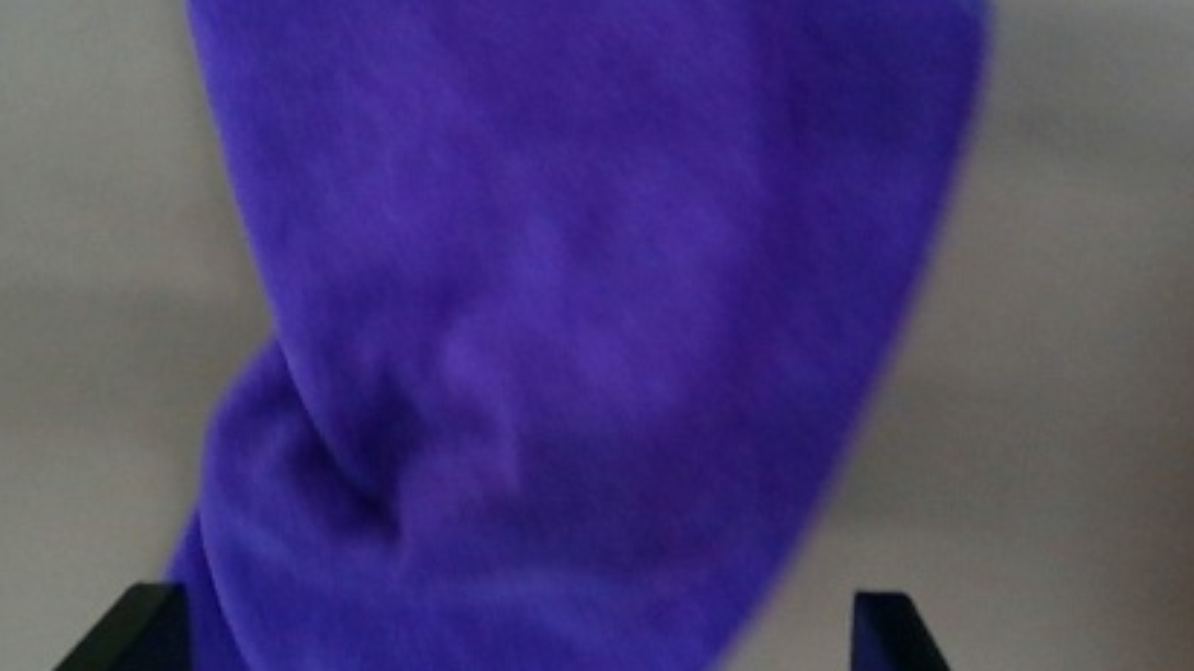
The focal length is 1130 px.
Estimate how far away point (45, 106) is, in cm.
23.2
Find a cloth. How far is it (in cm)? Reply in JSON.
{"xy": [588, 62], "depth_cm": 21.8}
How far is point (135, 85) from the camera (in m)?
0.231
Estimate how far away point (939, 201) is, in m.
0.232
